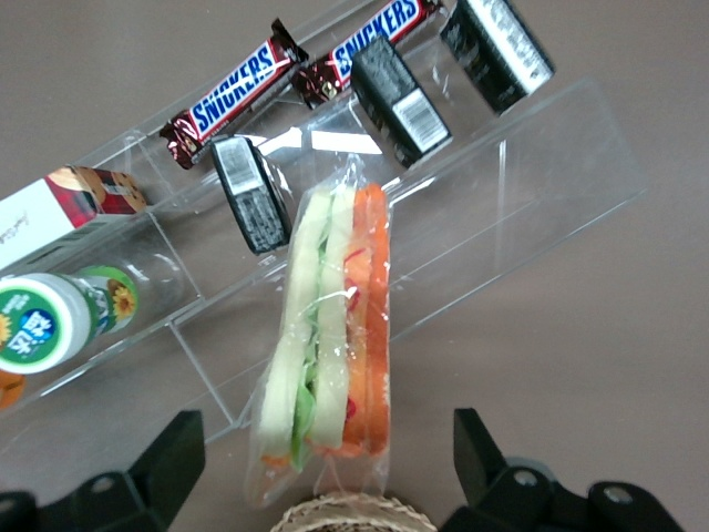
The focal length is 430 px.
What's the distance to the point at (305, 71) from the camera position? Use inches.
13.6in
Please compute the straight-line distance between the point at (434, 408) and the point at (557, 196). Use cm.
23.4cm
